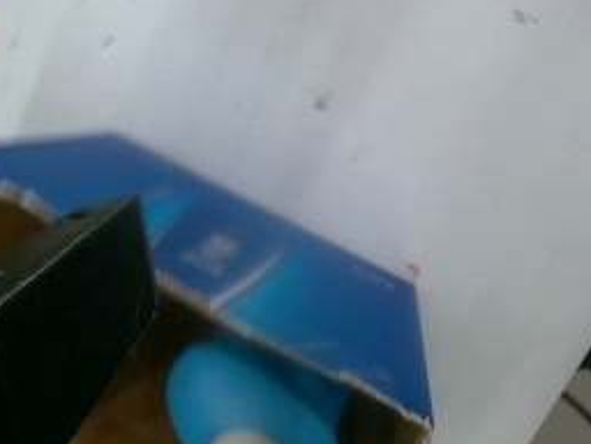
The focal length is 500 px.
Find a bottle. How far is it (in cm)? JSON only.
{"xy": [255, 408], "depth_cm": 20.6}
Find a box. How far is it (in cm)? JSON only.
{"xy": [255, 280], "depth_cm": 24.8}
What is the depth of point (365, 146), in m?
0.35
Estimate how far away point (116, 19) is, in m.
0.35
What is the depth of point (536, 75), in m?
0.33
